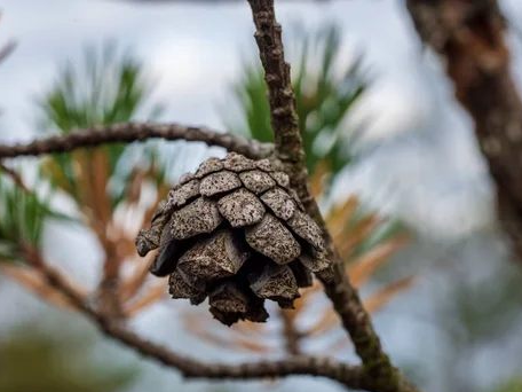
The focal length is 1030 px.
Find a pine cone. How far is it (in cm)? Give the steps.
Location: (235, 240)
Edge pixels: (155, 217), (326, 265)
Size in the image = sqrt((326 - 155)^2 + (265 - 217)^2) = 178 px
Real size: about 4.0 cm
Depth = focal length * real size / size in the image = 1030 * 4.0 / 178 = 23.1 cm
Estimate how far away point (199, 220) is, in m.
0.227
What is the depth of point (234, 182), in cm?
23.1
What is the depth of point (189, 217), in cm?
22.8
